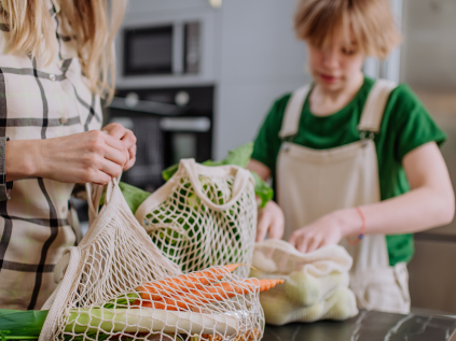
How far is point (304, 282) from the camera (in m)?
0.901
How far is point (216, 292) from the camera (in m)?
0.679
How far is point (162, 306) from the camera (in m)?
0.646
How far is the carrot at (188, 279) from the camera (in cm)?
68.4
